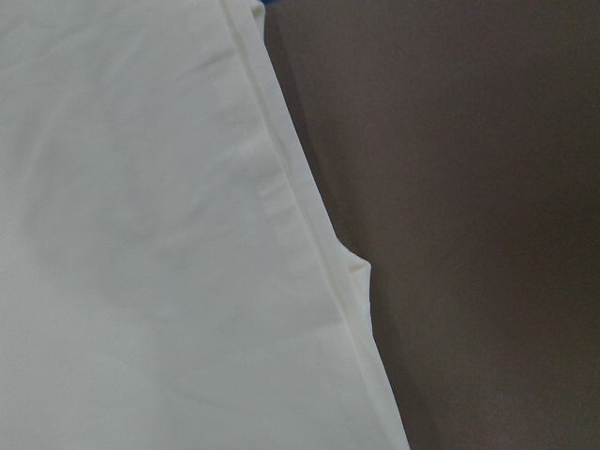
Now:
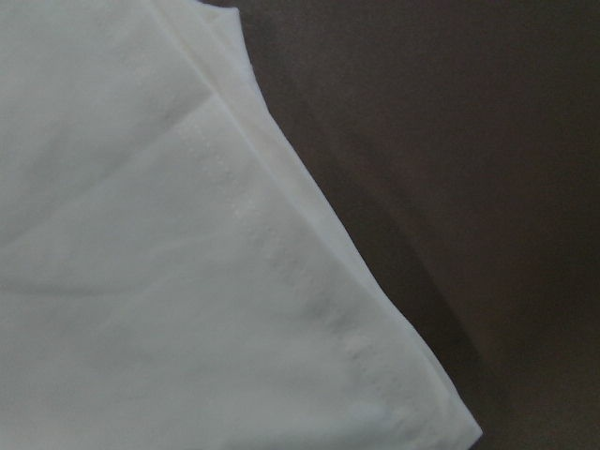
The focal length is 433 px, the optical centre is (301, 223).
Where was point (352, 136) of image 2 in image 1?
[419, 358]
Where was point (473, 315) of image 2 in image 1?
out of view
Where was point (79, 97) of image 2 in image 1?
[258, 294]
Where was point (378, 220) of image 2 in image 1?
[420, 413]
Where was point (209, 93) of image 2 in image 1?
[339, 312]
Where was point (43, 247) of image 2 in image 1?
[217, 379]
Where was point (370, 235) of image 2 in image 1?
[413, 421]
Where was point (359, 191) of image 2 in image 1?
[413, 393]
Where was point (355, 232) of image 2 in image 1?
[404, 416]
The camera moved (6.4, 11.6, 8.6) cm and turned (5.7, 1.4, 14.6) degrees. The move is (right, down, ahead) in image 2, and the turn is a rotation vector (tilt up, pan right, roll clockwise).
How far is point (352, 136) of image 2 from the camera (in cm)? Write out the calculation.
Same point in image 1: (419, 358)
Lens distortion: small
Corrected for the turn = (419, 358) rotated by (-5.7, -1.4, -14.6) degrees = (448, 371)
Parallax in y = 371 - 136 = 235 px
Pixels from centre = 371 - 223 = 148 px
Depth = (focal length * move down - pixels from centre * move ahead) / parallax = (433 * 11.6 - 148 * 8.6) / 235 = (5022.8 - 1272.8) / 235 = 3750 / 235 = 16.0 cm
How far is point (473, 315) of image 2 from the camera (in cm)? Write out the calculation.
Same point in image 1: out of view, so can't triangulate
Depth ~ 15.5 cm
